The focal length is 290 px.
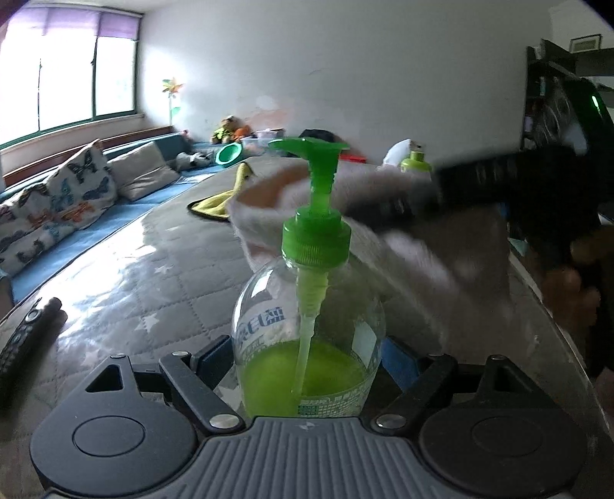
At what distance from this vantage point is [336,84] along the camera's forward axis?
6.701ft

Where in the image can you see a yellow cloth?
[219,200]

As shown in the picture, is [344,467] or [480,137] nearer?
[344,467]

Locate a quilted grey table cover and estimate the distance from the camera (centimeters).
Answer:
[154, 269], 31.3 centimeters

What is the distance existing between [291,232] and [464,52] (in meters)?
2.790

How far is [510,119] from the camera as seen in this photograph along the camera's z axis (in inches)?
72.57

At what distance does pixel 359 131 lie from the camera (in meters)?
2.221

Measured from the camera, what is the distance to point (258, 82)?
7.019 feet

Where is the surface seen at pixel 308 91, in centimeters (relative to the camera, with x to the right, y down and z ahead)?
(-0.7, -154.7, 212.1)

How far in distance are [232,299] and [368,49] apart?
8.251 ft

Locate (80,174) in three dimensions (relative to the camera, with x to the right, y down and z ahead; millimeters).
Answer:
(-1381, -583, 1235)

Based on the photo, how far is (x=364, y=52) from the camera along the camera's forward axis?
6.074 ft

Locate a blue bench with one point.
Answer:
(115,219)

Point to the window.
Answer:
(69, 77)

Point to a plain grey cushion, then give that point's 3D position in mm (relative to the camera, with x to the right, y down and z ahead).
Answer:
(142, 173), at (-1207, -711, 1730)

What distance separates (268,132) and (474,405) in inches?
96.52

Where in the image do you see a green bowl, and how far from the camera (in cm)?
(229, 154), 226.4 cm

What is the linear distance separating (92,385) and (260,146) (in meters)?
2.430

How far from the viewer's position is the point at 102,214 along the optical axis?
4.431ft

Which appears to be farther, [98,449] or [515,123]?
[515,123]

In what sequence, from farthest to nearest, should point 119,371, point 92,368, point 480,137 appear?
point 480,137 > point 92,368 > point 119,371

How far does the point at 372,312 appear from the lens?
122 millimetres

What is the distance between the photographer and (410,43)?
1730 millimetres
